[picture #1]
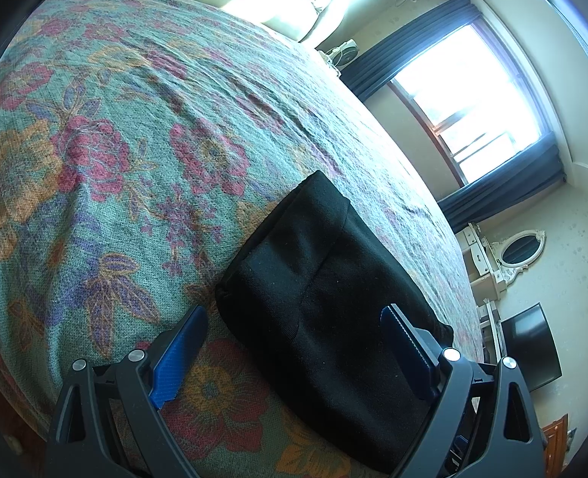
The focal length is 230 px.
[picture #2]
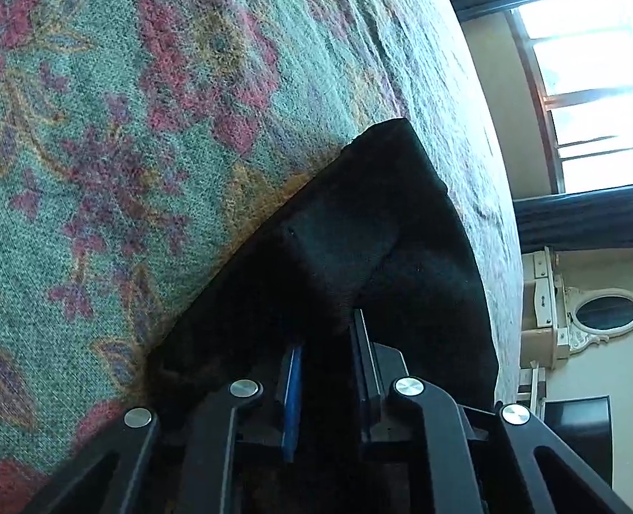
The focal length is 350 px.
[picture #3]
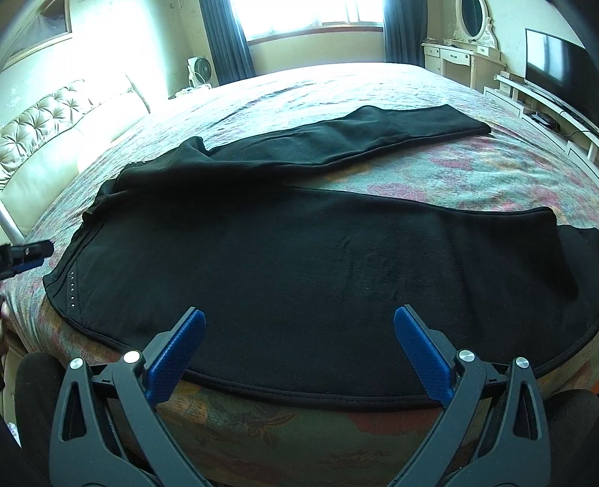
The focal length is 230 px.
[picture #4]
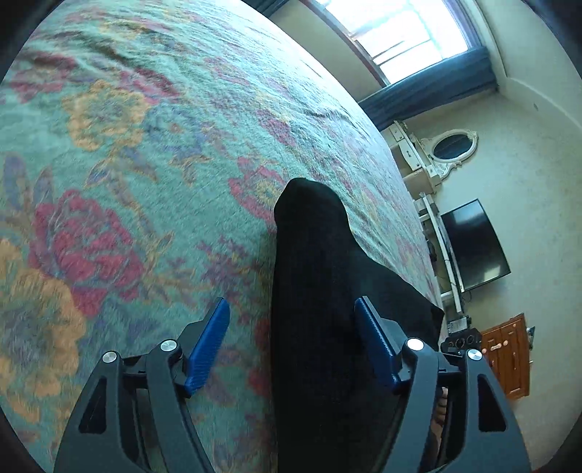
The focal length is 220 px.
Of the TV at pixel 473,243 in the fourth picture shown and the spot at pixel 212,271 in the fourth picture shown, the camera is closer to the spot at pixel 212,271 in the fourth picture shown.
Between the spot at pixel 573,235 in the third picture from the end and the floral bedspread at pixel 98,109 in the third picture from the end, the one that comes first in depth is the floral bedspread at pixel 98,109 in the third picture from the end.
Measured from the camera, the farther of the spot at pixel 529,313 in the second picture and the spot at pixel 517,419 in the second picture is the spot at pixel 529,313 in the second picture.
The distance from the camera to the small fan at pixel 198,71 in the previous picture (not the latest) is 1987 mm.
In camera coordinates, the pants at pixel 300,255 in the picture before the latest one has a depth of 186 mm.
